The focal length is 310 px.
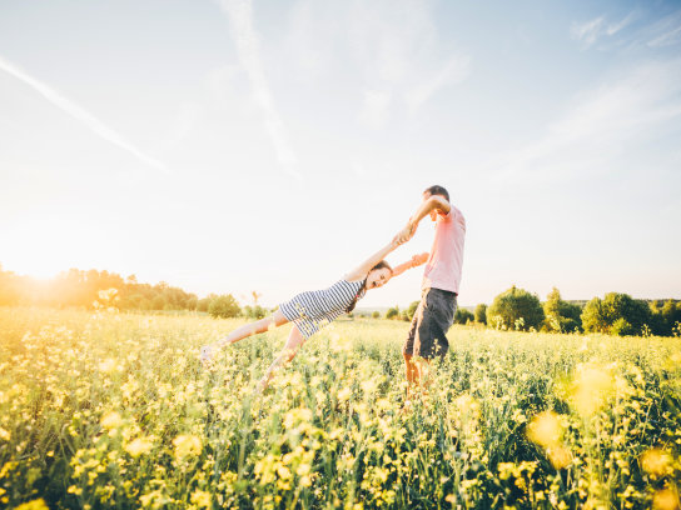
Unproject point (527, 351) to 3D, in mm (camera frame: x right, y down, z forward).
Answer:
(3361, 1770, 5737)

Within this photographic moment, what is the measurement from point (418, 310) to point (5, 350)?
17.1ft

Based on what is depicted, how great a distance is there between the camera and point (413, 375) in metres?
3.96

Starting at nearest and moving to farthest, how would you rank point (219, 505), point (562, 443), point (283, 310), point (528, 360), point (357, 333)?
1. point (219, 505)
2. point (562, 443)
3. point (283, 310)
4. point (528, 360)
5. point (357, 333)

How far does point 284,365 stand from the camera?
2871 mm

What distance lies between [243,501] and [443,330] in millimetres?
2631

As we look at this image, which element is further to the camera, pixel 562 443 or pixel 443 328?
pixel 443 328

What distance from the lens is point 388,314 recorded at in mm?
66141

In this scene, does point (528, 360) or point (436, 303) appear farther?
point (528, 360)

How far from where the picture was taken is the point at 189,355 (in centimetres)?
426

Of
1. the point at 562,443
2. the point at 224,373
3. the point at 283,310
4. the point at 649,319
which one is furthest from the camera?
the point at 649,319

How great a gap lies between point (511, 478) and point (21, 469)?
10.1ft

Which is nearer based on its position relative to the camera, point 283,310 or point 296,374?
point 296,374

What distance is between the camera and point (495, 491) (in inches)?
81.4

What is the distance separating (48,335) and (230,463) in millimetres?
3157

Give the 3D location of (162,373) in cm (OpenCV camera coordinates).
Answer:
(-195, 131, 337)

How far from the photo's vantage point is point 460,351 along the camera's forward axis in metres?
5.87

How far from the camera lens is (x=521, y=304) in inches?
1174

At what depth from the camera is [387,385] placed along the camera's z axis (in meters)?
4.31

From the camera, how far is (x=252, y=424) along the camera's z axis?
2.10m

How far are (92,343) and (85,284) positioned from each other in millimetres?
39192

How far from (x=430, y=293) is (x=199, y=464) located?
283 cm

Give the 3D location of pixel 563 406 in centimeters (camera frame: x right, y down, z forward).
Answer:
(232, 160, 333)
